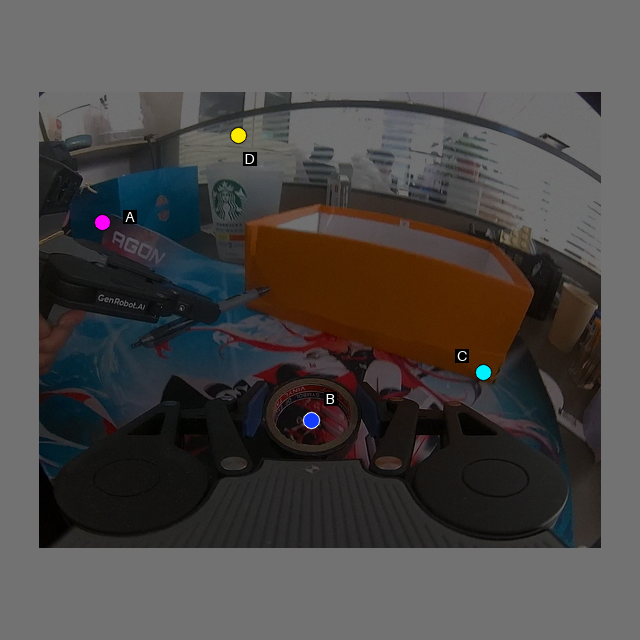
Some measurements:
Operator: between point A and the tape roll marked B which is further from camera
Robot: point A
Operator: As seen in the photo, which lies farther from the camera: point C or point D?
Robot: point D
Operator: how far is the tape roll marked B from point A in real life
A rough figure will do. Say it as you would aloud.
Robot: fifty-six centimetres
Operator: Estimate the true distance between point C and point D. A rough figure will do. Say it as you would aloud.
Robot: seventy-eight centimetres
